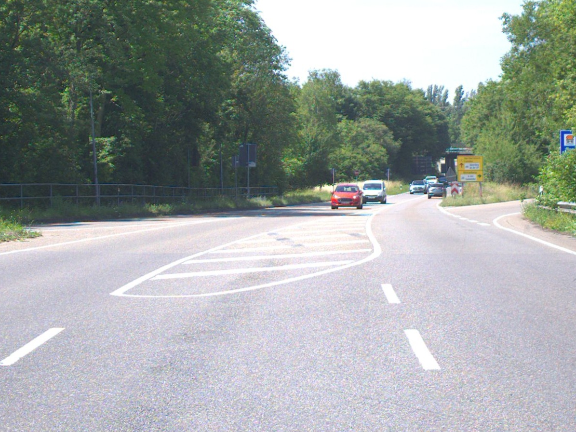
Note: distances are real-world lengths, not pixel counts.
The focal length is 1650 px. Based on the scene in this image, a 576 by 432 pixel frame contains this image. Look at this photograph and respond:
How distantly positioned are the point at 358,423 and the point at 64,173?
184 ft

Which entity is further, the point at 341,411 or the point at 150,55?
the point at 150,55

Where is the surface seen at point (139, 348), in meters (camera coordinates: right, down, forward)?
(-1.21, 1.08, 13.51)

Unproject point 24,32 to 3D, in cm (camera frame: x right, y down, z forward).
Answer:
(-1039, -720, 6496)

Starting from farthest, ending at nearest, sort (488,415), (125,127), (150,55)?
(125,127) > (150,55) > (488,415)

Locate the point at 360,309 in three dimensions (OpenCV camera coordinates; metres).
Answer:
(0.77, 0.98, 17.42)

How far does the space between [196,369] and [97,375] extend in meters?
0.82

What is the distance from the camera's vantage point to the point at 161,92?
7682cm

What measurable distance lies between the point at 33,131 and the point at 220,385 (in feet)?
186

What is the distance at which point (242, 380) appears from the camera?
11.5 meters

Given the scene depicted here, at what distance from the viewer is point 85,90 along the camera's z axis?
63.0 meters

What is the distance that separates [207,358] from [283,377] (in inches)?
46.3

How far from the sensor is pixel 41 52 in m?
64.1

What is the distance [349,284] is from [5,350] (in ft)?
27.9

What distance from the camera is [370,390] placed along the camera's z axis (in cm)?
1122

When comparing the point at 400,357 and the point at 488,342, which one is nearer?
the point at 400,357

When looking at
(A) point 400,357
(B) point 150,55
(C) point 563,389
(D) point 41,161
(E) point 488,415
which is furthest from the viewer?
(B) point 150,55

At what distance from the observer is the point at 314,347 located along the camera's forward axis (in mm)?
13690

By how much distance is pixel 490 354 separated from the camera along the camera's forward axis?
43.8ft

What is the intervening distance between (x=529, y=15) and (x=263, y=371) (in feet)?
176

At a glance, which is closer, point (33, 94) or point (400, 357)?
point (400, 357)

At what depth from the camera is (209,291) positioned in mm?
19889

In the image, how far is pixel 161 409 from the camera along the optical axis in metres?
10.2
